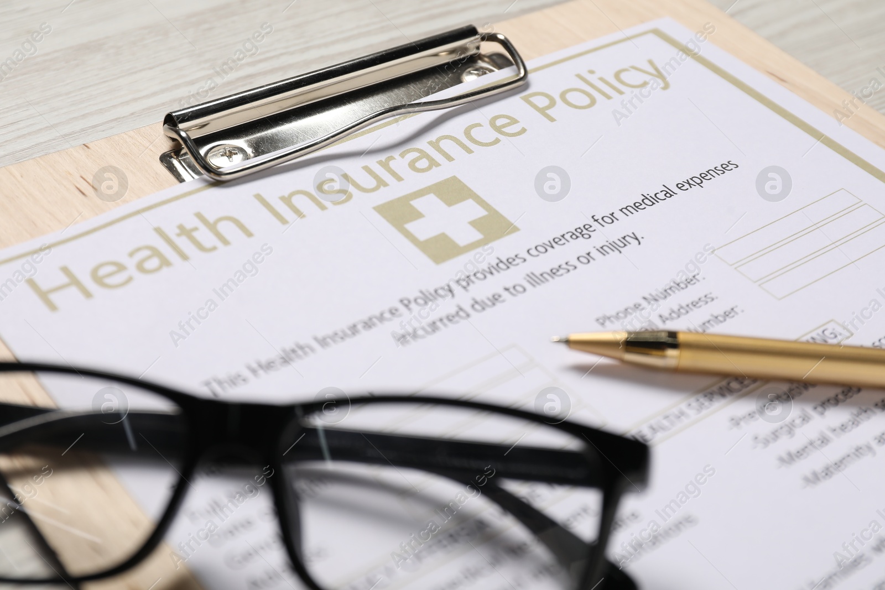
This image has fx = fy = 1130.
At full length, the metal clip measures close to 9.7 centimetres.
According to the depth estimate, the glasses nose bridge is 22.7 centimetres from the camera.
